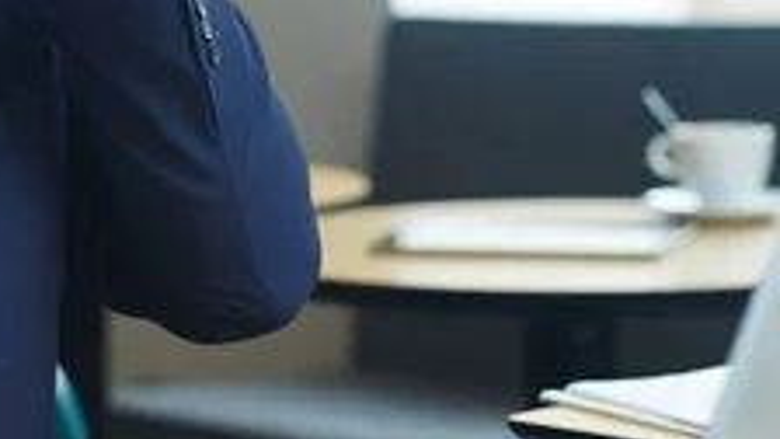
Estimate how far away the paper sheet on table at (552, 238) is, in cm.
283.4
